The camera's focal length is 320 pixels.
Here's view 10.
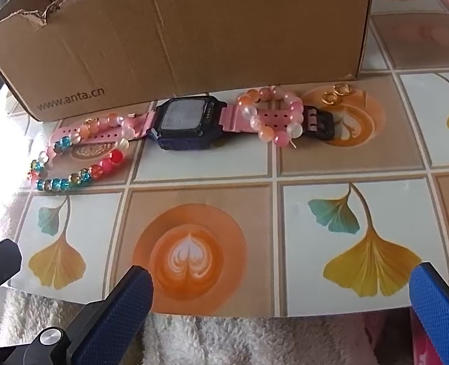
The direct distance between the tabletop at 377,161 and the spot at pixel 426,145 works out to 0.037 metres.
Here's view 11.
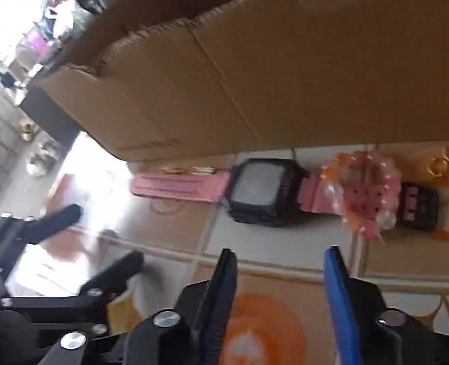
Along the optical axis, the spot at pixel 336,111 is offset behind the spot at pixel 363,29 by 0.051 metres.
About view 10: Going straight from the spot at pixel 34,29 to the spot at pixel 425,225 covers 0.260 metres.
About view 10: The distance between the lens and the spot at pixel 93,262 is 0.184 metres.
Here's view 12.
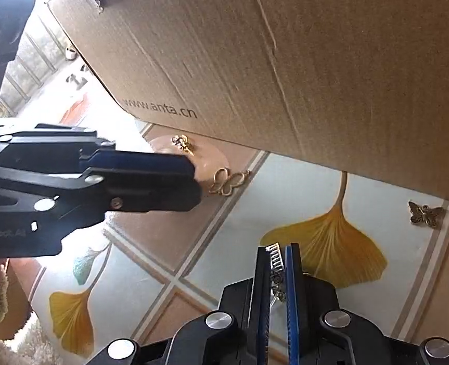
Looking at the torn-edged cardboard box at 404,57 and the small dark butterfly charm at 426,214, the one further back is the small dark butterfly charm.
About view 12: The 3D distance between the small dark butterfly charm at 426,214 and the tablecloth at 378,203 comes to 0.022 metres.
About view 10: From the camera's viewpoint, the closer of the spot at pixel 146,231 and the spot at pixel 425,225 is the spot at pixel 425,225.
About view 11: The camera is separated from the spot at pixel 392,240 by 0.162 metres.
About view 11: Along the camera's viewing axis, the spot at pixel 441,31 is 0.109 metres out.
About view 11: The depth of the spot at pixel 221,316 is 0.095 metres.
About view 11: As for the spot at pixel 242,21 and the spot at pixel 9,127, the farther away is the spot at pixel 9,127.
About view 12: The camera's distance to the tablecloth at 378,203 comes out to 0.128 metres.
